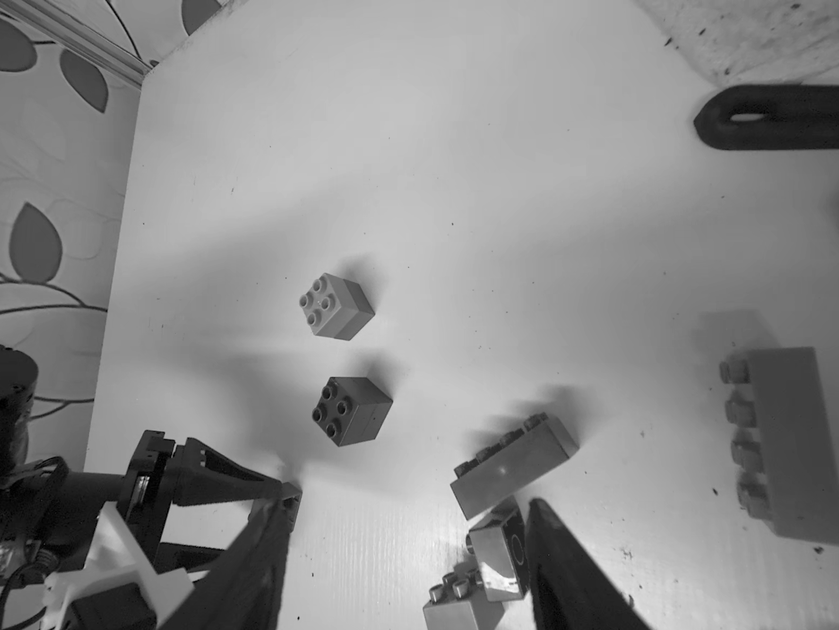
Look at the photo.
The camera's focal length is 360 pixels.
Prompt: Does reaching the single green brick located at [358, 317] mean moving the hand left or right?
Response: Left, no doubt.

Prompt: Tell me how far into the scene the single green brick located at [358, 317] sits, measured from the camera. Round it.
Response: 27 cm from the camera.

